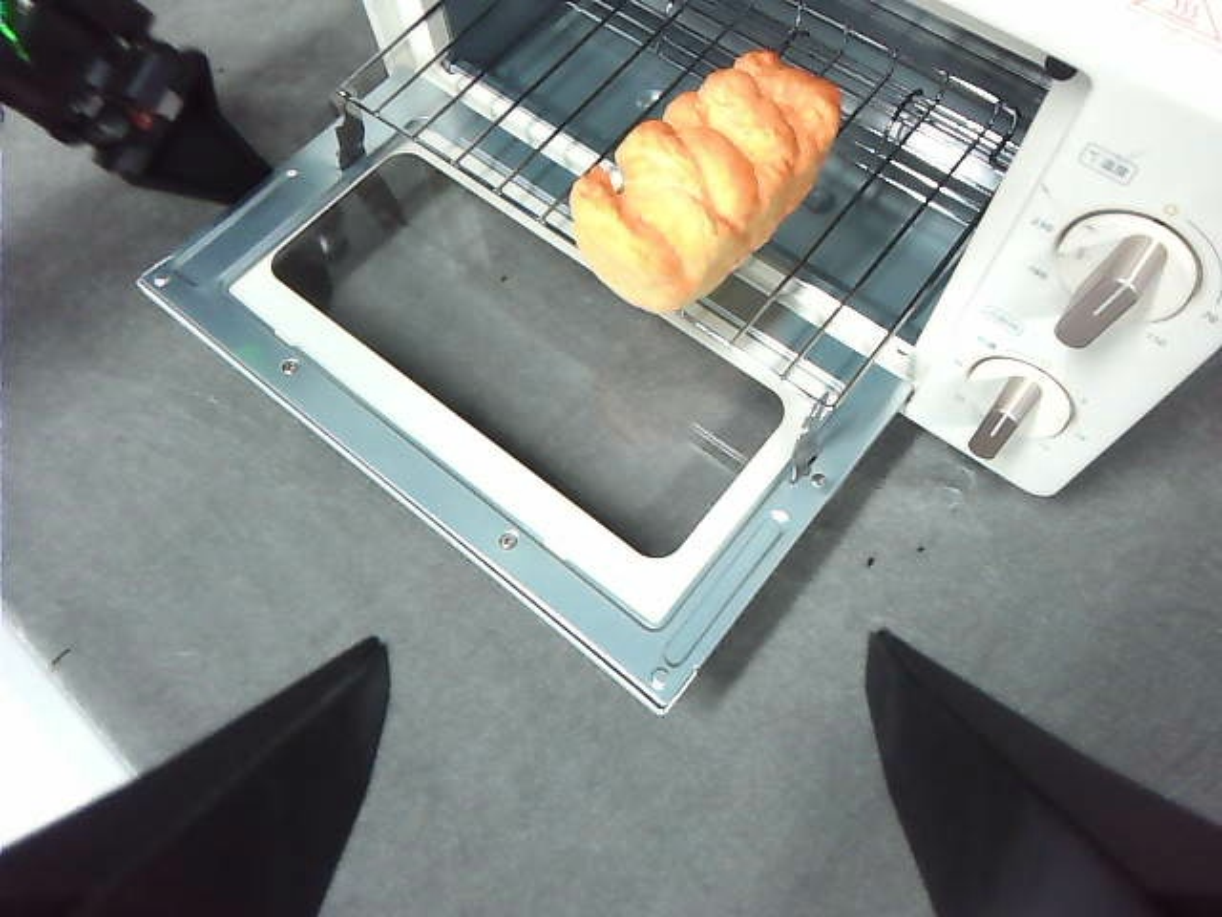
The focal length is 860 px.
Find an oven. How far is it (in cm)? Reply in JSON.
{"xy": [995, 272], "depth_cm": 26.5}
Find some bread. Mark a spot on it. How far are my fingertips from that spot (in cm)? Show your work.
Where the fingertips would meet: at (633, 662), depth ≈ 12.3 cm
Bread: at (715, 172), depth ≈ 29.3 cm
Ahead = object depth − fingertip depth = 29.3 − 12.3 = 17.0 cm
Right of the fingertips ≈ 2.9 cm
Down from the fingertips ≈ -12.6 cm
Straight-line distance = √(ahead² + right² + down²) = √(17.0² + 2.9² + (-12.6)²) = 21.4 cm
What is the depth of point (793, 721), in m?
0.334
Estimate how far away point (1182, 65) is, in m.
0.191
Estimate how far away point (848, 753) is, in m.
0.329
